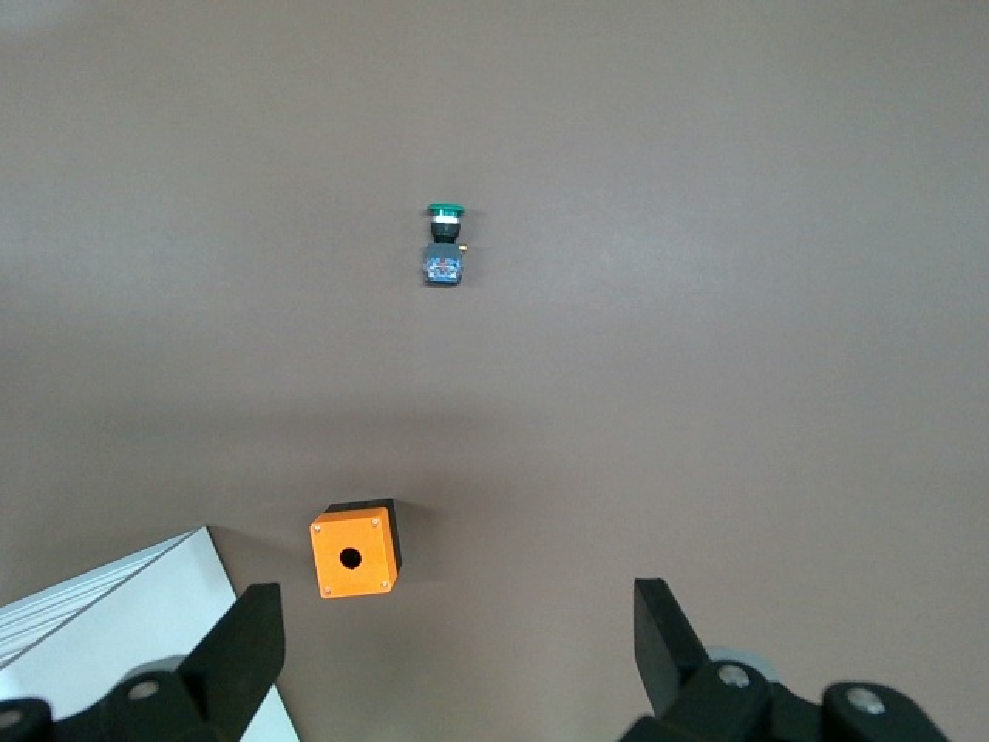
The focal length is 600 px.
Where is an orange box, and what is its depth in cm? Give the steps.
Position in the image: (356, 537)
Edge pixels: (313, 554), (398, 544)
Size in pixels = √((398 − 313)² + (554 − 544)²) = 86 px
Physical size ≈ 8.4 cm
Distance = focal length × physical size ÷ size in pixels = 600 × 8.4 ÷ 86 = 58.6 cm
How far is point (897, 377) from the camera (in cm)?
62.4
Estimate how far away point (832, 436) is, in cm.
63.2
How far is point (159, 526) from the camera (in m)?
0.664
